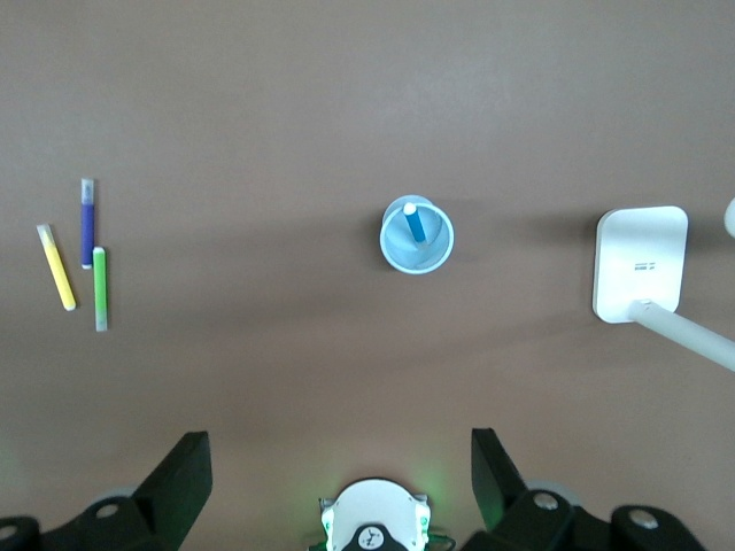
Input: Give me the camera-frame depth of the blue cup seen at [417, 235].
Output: around 597 millimetres
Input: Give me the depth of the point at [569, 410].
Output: around 709 millimetres
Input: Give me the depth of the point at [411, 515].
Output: around 732 millimetres
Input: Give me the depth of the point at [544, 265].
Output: around 647 millimetres
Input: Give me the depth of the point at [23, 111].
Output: around 608 millimetres
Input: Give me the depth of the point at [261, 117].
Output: around 603 millimetres
